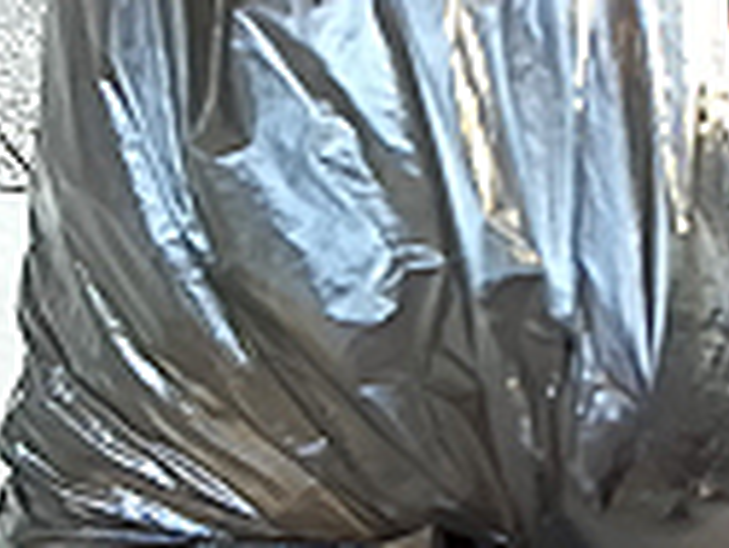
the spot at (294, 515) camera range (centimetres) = 14.7
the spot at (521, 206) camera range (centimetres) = 12.6
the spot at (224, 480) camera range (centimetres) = 14.9
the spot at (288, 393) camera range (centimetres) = 14.0
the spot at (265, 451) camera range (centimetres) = 14.4
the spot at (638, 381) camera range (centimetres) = 13.2
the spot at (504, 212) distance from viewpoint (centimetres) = 12.6
